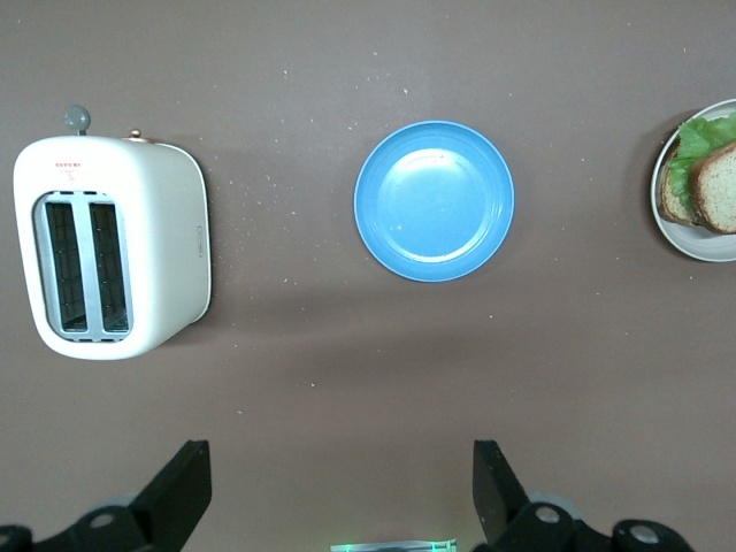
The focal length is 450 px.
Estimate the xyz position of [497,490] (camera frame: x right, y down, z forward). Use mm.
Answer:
(34, 56, 119)

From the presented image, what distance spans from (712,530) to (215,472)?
0.760 metres

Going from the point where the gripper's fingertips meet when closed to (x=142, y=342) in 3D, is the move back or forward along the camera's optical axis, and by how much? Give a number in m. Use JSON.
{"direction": "forward", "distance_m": 0.282}

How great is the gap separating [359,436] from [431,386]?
0.129 meters

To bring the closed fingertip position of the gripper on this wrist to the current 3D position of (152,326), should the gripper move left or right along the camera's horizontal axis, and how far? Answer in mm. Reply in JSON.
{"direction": "left", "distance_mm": 211}

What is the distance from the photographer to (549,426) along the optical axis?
644mm

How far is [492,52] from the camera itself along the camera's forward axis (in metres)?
0.540

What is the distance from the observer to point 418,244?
0.582 m

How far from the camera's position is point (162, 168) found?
0.460 m

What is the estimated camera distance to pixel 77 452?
0.652 m

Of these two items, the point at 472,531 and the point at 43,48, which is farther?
the point at 472,531

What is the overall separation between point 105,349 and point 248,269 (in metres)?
0.202

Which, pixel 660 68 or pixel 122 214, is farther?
pixel 660 68

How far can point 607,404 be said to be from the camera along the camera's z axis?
0.637 meters

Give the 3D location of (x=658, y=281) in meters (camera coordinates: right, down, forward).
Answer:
(0.389, 0.001, 0.601)

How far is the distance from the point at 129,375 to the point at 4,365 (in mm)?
176

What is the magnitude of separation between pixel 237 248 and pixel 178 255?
111mm

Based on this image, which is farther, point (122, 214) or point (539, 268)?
point (539, 268)

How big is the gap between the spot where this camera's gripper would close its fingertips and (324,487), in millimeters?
561

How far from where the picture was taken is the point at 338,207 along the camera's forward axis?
57.9cm

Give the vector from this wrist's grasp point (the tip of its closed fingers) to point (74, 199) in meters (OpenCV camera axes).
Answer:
(-0.271, -0.139, 0.253)

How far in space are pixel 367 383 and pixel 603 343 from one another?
13.17 inches

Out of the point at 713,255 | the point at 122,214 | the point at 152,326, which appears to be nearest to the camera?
the point at 122,214

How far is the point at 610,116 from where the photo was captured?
55.7 cm

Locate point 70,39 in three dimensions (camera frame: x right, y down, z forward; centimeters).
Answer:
(-36.4, -29.2, 53.4)

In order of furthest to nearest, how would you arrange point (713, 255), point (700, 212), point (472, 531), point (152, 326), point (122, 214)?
point (472, 531) > point (713, 255) > point (700, 212) > point (152, 326) > point (122, 214)

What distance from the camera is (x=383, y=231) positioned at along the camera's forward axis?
0.578 metres
